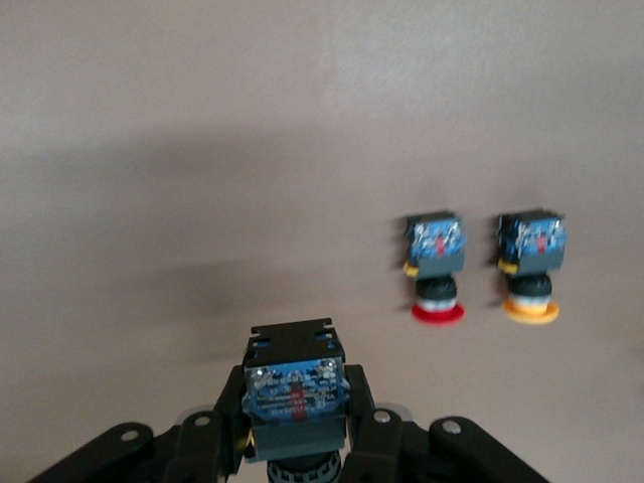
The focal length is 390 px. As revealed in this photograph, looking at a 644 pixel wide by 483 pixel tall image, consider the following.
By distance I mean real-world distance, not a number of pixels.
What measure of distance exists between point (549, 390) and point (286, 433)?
12.00 inches

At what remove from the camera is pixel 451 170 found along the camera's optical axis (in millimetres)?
270

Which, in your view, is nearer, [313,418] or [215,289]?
[313,418]

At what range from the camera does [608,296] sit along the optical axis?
31.3 centimetres

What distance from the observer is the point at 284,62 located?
0.240 m

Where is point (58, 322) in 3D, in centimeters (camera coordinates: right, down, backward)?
(-19.6, 5.9, -28.5)

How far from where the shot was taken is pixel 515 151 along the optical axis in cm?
26.9

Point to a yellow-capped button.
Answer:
[532, 271]

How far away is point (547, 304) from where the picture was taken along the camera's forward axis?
28.3cm

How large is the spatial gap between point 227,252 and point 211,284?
2.8 cm

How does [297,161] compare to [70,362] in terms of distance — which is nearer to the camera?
[297,161]

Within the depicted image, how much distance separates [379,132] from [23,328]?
293 millimetres

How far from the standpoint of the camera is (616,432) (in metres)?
0.363

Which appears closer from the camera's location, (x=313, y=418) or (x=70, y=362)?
(x=313, y=418)

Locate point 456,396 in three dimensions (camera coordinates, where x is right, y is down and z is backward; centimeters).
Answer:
(11.4, 13.3, -33.5)

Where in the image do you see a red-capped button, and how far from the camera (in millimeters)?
(435, 273), 264 millimeters

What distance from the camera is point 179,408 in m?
0.317

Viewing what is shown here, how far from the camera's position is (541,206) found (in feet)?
0.931

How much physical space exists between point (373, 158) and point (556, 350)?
0.230 m
